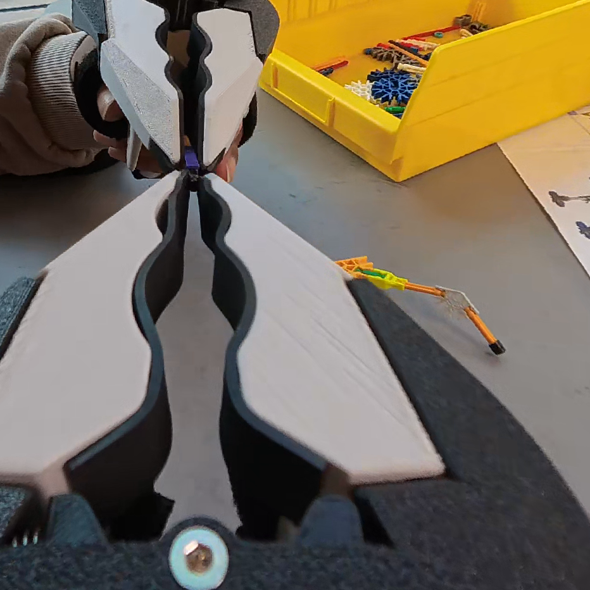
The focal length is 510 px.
the point at (178, 0) distance to camera:
210 mm
more distant: the point at (357, 242) or the point at (328, 361):
the point at (357, 242)
depth reading for the point at (326, 51):
488 mm
the point at (63, 133) z-depth:
314 mm
